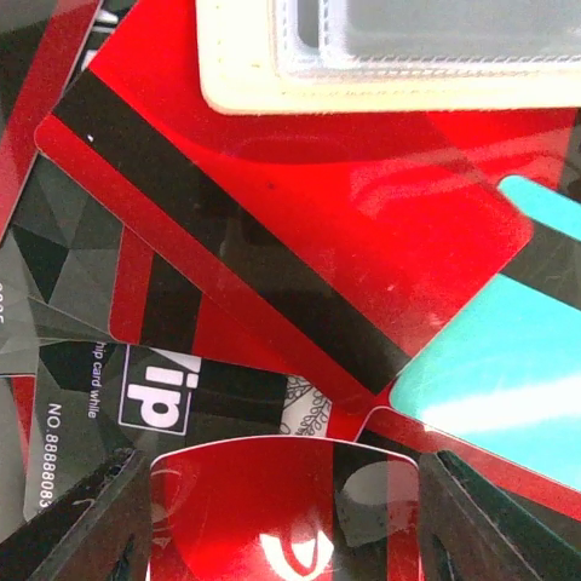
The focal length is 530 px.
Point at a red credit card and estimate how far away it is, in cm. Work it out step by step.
Location: (340, 230)
Opposite edges: (116, 34), (449, 318)
Apparent size = √((449 - 116)² + (318 - 34)²) = 438 px
Actual size ≈ 8.5 cm
Distance from the camera = focal length · actual size / apparent size = 530 · 8.5 / 438 = 10.3 cm
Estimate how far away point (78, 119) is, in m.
0.099
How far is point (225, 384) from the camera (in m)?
0.111
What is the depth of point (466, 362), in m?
0.109
